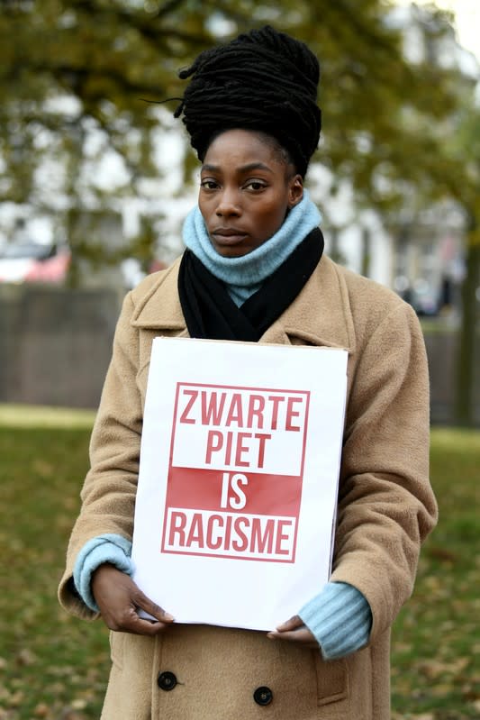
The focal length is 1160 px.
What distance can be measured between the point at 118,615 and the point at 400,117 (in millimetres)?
12959

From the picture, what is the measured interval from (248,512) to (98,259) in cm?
1245

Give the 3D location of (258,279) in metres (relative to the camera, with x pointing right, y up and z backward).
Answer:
(0.04, 0.17, -2.45)

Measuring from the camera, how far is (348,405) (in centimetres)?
245

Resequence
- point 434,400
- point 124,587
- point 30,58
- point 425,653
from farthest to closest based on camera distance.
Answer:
point 434,400
point 30,58
point 425,653
point 124,587

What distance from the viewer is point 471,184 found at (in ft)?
43.3

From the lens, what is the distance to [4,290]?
21.7 metres

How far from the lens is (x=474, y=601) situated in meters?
7.66

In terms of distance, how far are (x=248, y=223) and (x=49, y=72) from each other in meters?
11.0

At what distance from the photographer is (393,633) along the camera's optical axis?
696cm

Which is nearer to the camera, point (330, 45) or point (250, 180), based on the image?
point (250, 180)

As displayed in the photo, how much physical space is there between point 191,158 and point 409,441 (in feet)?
34.0

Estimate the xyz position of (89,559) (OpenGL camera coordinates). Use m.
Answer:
(-0.30, -0.40, -2.30)

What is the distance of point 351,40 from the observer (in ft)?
39.9

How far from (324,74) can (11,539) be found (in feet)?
18.8

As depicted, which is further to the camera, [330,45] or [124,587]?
[330,45]

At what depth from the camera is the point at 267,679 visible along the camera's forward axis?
2.33m

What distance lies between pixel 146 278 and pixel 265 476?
612mm

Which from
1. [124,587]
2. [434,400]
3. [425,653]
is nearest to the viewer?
[124,587]

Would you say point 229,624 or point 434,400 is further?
point 434,400

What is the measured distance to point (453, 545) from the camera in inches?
364

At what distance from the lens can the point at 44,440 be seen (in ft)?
47.8

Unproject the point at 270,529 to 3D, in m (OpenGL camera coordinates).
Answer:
(0.06, -0.34, -2.31)
